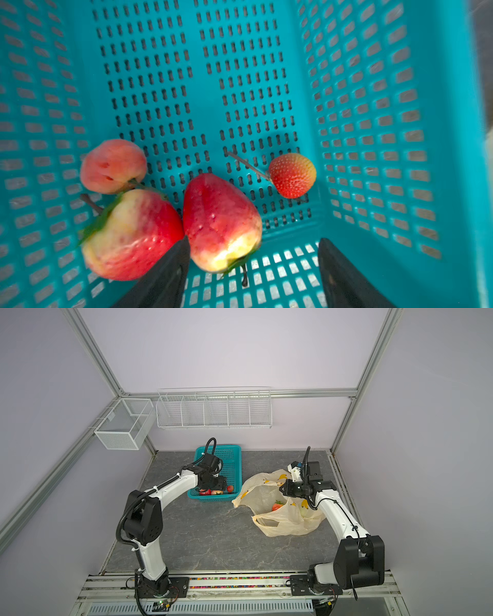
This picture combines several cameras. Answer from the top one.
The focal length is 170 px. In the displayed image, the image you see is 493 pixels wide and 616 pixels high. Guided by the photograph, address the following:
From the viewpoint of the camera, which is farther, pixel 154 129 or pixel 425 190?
pixel 154 129

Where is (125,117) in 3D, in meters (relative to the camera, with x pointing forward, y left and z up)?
(0.158, 0.113, 0.030)

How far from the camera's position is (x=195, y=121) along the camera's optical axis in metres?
0.164

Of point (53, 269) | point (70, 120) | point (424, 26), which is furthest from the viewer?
point (70, 120)

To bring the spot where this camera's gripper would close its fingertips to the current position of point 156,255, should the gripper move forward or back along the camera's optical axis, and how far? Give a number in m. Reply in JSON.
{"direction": "forward", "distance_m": 0.032}

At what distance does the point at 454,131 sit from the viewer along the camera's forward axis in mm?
83

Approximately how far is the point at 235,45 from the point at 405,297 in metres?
0.220

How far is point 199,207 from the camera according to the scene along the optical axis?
5.27 inches

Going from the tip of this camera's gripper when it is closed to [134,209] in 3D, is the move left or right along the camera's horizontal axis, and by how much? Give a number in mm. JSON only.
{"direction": "left", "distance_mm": 78}

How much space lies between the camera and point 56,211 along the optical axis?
0.115m

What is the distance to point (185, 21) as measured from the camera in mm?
160

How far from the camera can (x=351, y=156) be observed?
0.468 feet

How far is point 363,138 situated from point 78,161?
0.718 ft

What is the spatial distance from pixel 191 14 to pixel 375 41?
0.505 feet

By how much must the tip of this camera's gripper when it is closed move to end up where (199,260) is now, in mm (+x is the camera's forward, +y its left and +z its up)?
(29, 35, -22)

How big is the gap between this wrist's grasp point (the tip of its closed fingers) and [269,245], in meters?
0.082

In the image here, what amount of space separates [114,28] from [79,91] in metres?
0.061

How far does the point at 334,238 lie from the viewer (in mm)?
162

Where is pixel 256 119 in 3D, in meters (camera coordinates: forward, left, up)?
(0.170, -0.007, 0.029)

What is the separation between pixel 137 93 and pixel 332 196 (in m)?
0.203

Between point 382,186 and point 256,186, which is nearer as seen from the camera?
point 382,186

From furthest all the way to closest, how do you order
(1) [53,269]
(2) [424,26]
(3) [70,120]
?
(3) [70,120] → (1) [53,269] → (2) [424,26]

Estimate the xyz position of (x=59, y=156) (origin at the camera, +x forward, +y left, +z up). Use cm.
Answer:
(12.3, 13.5, -0.3)

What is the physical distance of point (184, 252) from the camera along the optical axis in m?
0.090

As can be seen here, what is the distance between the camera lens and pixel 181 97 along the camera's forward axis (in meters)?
0.162

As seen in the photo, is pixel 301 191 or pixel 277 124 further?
pixel 277 124

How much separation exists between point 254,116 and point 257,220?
91mm
